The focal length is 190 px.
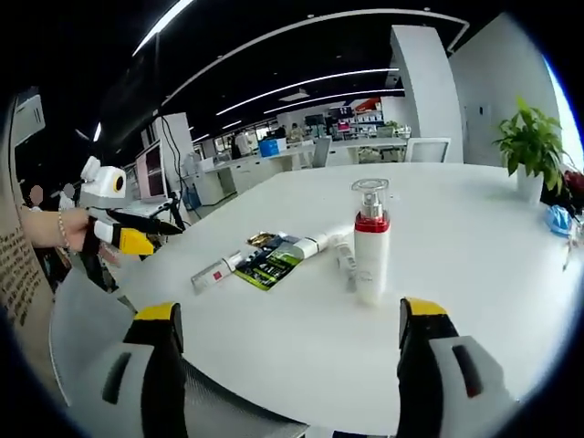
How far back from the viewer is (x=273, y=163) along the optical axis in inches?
111.79

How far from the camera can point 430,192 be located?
510mm

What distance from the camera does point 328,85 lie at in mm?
4487

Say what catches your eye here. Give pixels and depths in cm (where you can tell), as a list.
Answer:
- white bench (474, 275)
- pump bottle (370, 245): 19.2 cm

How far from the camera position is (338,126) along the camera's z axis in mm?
4563

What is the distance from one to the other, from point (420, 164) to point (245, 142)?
14.602ft

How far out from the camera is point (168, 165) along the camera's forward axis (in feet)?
12.010

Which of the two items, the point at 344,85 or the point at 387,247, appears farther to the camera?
the point at 344,85

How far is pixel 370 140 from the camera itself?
2699mm

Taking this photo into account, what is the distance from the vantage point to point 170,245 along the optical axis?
0.576 metres

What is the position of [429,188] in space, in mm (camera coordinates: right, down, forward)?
(489, -107, 540)

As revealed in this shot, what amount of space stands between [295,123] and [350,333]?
5769 mm

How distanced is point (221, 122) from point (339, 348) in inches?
239.66

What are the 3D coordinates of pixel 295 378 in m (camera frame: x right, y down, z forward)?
(0.006, 0.176, 0.158)

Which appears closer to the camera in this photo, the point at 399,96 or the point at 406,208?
the point at 406,208

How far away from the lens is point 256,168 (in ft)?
9.508

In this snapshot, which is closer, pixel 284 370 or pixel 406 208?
pixel 284 370

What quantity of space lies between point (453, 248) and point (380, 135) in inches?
166.80
